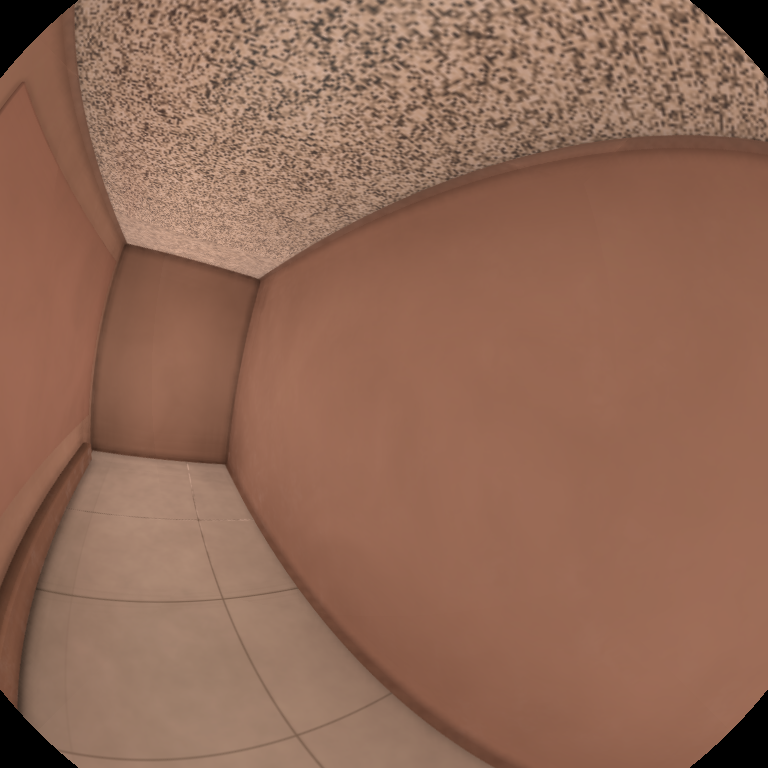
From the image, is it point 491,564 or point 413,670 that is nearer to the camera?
point 491,564

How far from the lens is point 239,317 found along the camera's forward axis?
1.310 meters

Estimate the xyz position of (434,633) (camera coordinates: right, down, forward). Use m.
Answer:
(0.078, 0.385, 0.338)

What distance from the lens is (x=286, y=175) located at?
49.0cm

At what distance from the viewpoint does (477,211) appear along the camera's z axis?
0.406 m

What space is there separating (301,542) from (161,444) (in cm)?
97.6

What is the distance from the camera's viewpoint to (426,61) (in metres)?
0.197

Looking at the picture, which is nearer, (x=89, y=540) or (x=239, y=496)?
(x=89, y=540)

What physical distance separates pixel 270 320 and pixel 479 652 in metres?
1.164

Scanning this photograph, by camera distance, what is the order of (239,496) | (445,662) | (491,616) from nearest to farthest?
(491,616), (445,662), (239,496)

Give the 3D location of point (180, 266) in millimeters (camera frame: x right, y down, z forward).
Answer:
(-946, -546, 1073)

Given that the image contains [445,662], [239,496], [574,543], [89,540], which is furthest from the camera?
[239,496]

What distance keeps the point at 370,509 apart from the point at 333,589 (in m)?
0.253

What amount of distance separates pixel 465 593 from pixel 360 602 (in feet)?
0.848

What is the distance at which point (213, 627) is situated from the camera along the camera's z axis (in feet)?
1.301

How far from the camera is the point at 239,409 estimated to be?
1247 mm

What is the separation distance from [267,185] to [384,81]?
1.296ft

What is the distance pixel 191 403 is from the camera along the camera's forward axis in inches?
47.52

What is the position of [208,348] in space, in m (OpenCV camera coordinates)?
(-0.836, -0.169, 1.232)

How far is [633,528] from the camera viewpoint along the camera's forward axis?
0.196 metres

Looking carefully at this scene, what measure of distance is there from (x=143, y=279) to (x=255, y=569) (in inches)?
49.90

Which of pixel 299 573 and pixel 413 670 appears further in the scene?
pixel 299 573

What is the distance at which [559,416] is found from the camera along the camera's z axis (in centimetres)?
28.5
